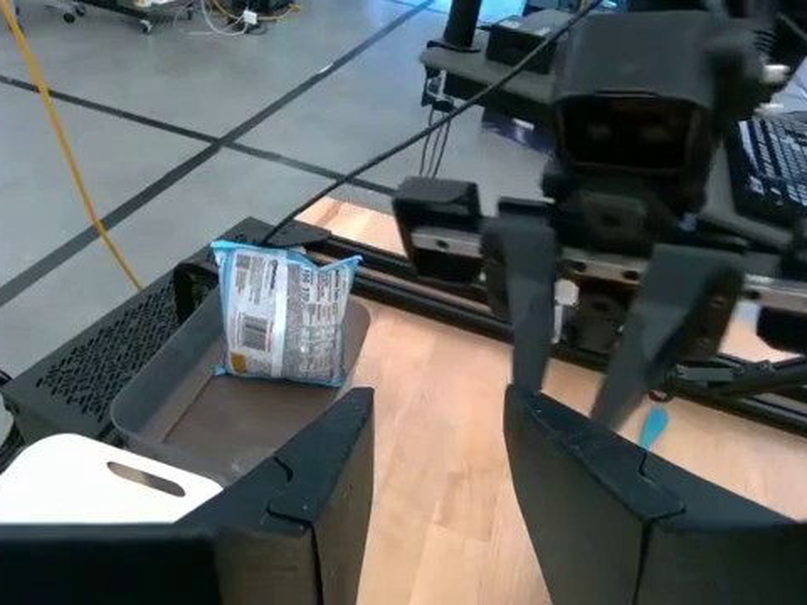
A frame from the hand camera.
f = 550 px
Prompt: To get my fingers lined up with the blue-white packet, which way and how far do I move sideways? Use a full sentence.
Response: The left-right offset of the blue-white packet with respect to the end effector is 9.5 cm to the left.

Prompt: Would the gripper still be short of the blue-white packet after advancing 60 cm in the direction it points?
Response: No

